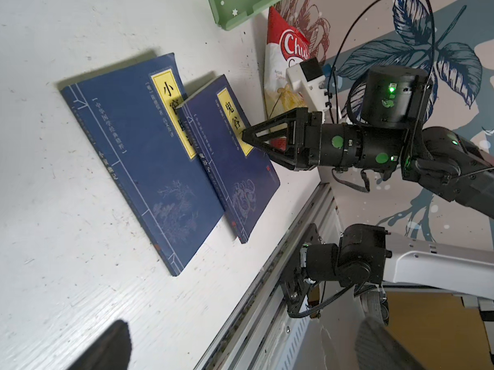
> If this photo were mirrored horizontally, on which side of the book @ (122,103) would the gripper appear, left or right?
left
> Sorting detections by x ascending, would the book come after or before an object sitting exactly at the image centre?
before
